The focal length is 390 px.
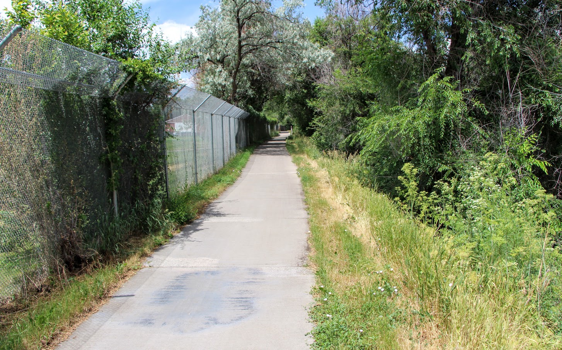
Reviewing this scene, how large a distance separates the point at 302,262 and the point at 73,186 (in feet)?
9.87

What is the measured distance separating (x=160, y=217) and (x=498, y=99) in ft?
26.7

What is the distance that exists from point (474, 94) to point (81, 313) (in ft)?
30.6

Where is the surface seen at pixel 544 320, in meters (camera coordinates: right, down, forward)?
(2.20, 1.21, 3.28)

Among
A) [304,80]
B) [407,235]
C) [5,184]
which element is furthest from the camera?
[304,80]

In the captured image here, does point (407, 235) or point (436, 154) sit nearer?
point (407, 235)

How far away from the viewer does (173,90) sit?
7.46m

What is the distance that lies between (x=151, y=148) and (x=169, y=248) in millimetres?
1932

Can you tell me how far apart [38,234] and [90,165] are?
1.32 metres

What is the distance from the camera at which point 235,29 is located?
22312 millimetres

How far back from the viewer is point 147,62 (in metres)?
6.15

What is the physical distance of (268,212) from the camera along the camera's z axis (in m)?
8.20

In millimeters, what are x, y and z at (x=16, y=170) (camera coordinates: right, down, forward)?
(-2624, -46, 3885)

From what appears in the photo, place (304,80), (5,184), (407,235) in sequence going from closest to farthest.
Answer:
(5,184)
(407,235)
(304,80)

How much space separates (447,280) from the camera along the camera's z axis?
3396 mm

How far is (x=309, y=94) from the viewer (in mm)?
27094

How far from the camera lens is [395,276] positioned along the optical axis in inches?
160

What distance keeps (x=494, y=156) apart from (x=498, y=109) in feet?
8.30

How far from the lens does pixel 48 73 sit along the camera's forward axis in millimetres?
4320

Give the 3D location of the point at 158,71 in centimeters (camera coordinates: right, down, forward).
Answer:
(-217, -182, 692)

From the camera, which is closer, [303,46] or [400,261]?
[400,261]

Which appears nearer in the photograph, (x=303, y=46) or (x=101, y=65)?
(x=101, y=65)

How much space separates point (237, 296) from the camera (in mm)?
4215
